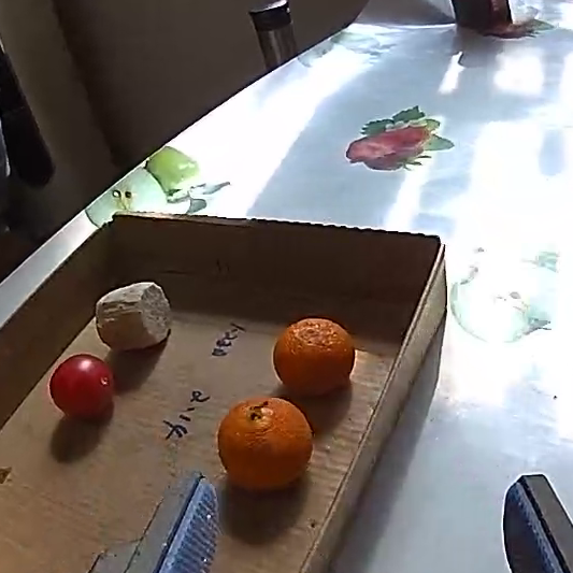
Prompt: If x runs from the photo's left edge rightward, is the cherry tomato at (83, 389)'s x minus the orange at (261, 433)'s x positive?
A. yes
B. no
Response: B

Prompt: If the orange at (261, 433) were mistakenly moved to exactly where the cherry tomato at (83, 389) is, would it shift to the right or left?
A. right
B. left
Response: B

